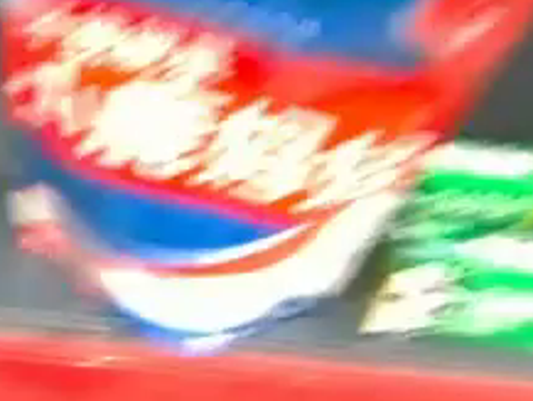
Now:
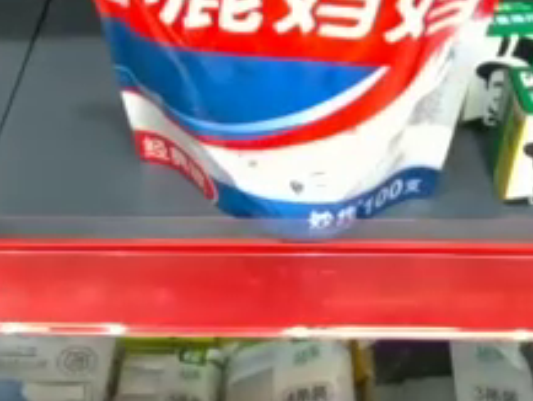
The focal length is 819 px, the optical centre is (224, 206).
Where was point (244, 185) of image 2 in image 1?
[131, 304]
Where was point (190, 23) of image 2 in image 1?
[114, 153]
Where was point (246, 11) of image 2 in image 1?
[179, 152]
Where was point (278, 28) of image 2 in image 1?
[208, 172]
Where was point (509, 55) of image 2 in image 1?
hidden
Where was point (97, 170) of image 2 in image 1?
out of view
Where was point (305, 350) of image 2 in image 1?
hidden
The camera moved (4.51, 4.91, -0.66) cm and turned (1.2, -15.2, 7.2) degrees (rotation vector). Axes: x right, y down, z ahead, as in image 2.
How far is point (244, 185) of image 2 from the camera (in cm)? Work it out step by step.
In image 1: (131, 304)
Lens distortion: small
With the camera's turn undone = (131, 304) rotated by (-1.2, 15.2, -7.2) degrees = (363, 319)
Disparity in y = 319 - 185 = 134 px
Pixels from centre = 319 - 206 = 113 px
Depth = (focal length · move down - pixels from centre · move ahead) / disparity = (819 · 4.91 - 113 · (-0.66)) / 134 = (4021.29 - (-74.58)) / 134 = 4095.87 / 134 = 30.6 cm
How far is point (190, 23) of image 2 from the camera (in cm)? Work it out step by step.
In image 1: (114, 153)
Lens distortion: small
With the camera's turn undone = (114, 153) rotated by (-1.2, 15.2, -7.2) degrees = (327, 171)
Disparity in y = 171 - 23 = 148 px
Pixels from centre = 171 - 206 = -35 px
Depth = (focal length · move down - pixels from centre · move ahead) / disparity = (819 · 4.91 - (-35) · (-0.66)) / 148 = (4021.29 - 23.1) / 148 = 3998.19 / 148 = 27.0 cm
